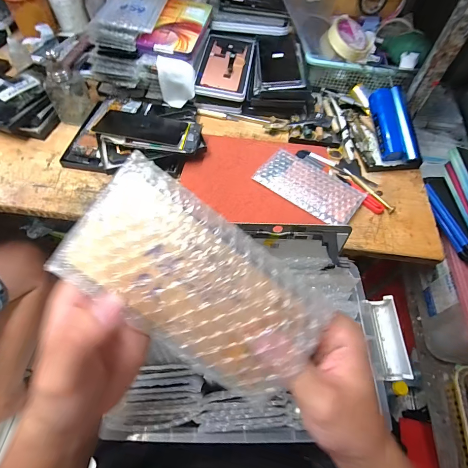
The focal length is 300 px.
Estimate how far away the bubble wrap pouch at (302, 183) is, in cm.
50.4
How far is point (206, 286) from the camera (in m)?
0.189
